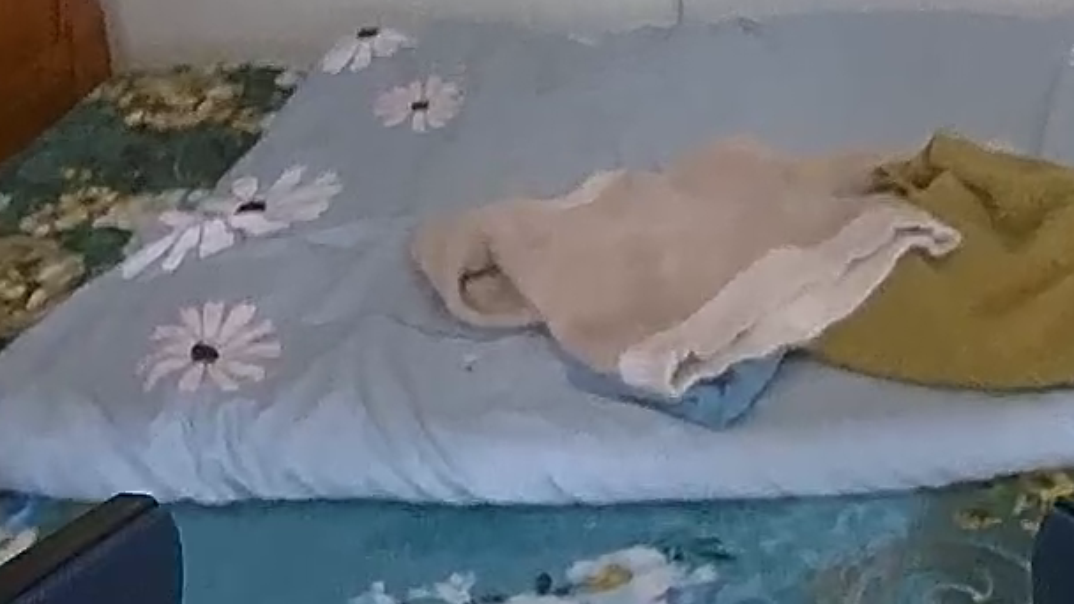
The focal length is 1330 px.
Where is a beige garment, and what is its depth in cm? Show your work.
Position in the image: (732, 255)
Opposite edges: (489, 326), (915, 205)
Size in pixels = √((915 − 489)² + (326 − 205)²) = 443 px
True size ≈ 36.1 cm
Depth = focal length × true size ÷ size in pixels = 1330 × 36.1 ÷ 443 = 108.4 cm
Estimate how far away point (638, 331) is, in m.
1.00
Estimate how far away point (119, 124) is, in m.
1.75
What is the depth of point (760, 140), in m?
1.50
